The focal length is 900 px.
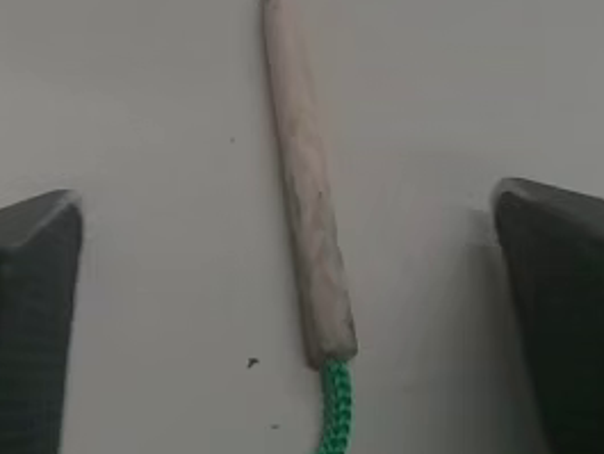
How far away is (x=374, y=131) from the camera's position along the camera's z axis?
0.364 feet

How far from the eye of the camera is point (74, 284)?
0.08 m

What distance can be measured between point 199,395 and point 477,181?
0.04 meters

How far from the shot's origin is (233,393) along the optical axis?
9.5cm

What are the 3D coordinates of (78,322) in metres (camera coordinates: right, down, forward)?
(-0.024, 0.010, 0.096)

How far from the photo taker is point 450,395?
0.10 meters

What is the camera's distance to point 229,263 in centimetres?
10.1

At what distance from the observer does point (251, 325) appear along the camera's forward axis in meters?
0.10

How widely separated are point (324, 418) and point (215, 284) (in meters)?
0.02

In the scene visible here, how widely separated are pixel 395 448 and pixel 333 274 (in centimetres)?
1.9

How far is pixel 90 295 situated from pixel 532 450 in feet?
0.16

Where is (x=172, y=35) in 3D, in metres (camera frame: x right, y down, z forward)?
(-0.017, -0.025, 0.115)

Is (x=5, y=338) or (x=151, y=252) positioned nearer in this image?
(x=5, y=338)

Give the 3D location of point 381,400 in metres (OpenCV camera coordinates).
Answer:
(0.008, 0.018, 0.096)

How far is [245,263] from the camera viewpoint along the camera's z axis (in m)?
0.10

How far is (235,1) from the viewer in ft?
0.39

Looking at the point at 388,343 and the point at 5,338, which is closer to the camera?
the point at 5,338

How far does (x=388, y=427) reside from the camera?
0.311 ft

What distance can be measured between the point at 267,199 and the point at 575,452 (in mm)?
43

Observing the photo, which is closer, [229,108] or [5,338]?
[5,338]
